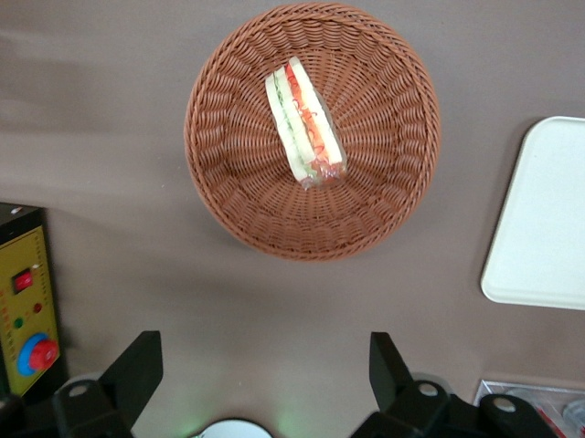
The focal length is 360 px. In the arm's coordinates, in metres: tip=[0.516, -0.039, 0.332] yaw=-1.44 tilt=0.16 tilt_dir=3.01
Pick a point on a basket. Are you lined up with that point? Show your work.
Basket: at (384, 132)
Where the gripper would land: (293, 187)
Offset right in the picture: about 0.113 m
Offset up in the picture: about 0.070 m
Picture right, in the arm's axes = (cos(yaw), sin(yaw)) = (cos(-1.44), sin(-1.44)) = (0.130, -0.991)
Picture up, in the arm's axes = (-sin(yaw), cos(yaw)) = (0.991, 0.130)
Move = offset right * picture right + offset up * picture up = 0.113 * (0.130, -0.991) + 0.070 * (0.991, 0.130) = (0.084, -0.103) m
Goal = tip + move = (0.516, -0.039) + (0.084, -0.103) = (0.600, -0.142) m
Distance to move = sqrt(0.084^2 + (-0.103)^2) = 0.133 m
Lined up (within 0.02 m)? 0.133 >= 0.02, so no
